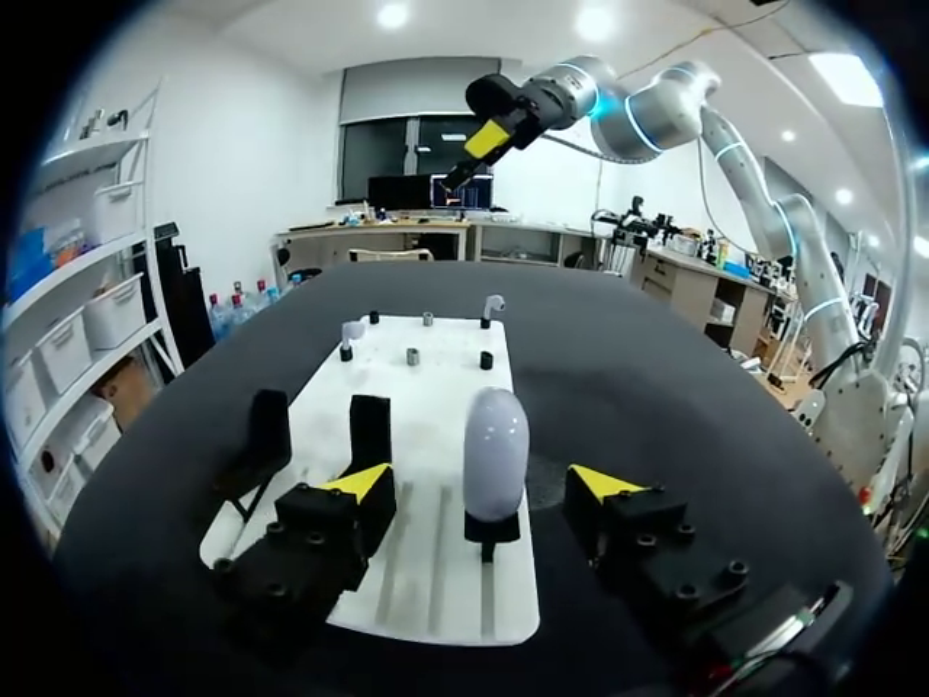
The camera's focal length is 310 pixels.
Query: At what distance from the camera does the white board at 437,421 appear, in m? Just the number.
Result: 0.188
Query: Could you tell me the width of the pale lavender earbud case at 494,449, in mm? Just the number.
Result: 22
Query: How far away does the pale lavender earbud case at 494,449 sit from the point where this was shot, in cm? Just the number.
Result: 9.8
